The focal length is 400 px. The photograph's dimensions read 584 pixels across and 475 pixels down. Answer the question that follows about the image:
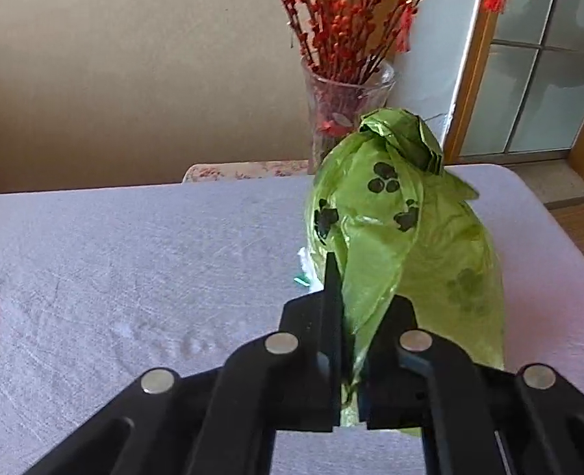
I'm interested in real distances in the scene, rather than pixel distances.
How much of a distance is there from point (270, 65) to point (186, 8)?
22.8cm

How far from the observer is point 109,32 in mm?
693

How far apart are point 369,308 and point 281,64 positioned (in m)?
0.82

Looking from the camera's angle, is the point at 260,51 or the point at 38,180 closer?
the point at 260,51

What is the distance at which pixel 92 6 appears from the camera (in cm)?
64.4

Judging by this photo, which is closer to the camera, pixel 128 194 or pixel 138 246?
pixel 138 246

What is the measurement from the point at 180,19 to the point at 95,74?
9.11 inches

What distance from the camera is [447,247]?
0.373 ft

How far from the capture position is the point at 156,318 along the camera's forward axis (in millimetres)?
279

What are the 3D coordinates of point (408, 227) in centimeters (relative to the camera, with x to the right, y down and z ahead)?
(3.2, -0.2, 10.9)

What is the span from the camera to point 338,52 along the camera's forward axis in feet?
1.47

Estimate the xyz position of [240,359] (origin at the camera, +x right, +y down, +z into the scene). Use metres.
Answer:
(-0.011, 0.025, 0.078)

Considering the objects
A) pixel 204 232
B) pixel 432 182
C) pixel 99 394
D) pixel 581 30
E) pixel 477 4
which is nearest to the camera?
pixel 432 182

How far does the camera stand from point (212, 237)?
0.34m

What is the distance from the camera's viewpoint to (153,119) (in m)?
0.86

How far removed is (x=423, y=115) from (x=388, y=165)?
0.94 meters

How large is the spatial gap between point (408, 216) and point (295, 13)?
1.411 feet

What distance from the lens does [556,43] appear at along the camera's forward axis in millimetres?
1132

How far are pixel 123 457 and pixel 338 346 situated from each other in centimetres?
4.9

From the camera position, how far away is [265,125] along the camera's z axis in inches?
36.05

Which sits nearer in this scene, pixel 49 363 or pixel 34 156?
pixel 49 363

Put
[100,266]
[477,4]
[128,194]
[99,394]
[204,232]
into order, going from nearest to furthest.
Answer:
[99,394]
[100,266]
[204,232]
[128,194]
[477,4]

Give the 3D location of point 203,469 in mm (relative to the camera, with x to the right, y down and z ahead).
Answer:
(-14, 36, 53)
